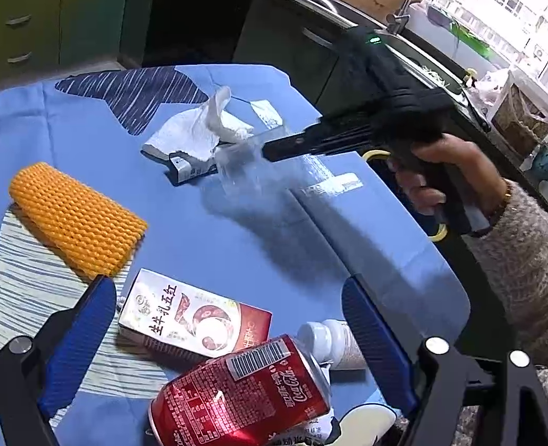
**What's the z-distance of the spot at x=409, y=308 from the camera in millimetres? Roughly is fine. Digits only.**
366

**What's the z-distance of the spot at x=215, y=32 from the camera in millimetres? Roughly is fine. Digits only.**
1130

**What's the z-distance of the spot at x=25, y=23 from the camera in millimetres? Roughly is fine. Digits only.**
978

